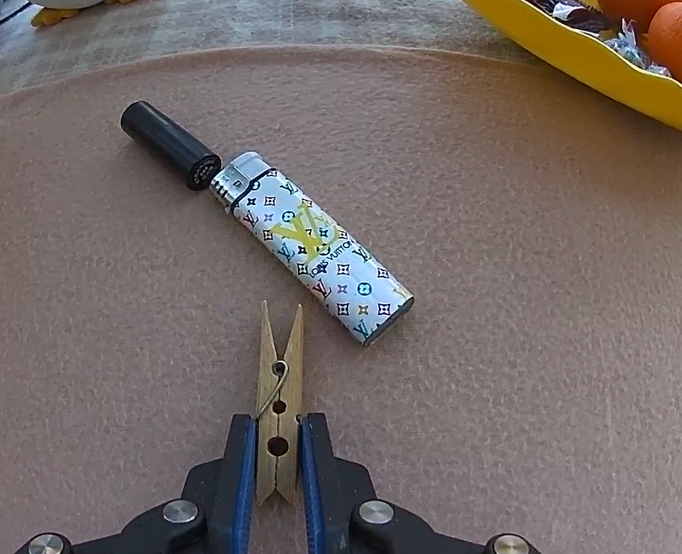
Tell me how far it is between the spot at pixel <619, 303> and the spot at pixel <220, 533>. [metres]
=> 0.157 m
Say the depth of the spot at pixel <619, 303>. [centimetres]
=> 14.6 cm
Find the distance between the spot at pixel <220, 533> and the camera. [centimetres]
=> 6.7 cm
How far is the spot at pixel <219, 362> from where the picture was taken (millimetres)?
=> 135 mm
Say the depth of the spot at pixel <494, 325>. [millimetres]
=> 142 mm
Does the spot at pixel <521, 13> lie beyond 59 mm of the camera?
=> yes
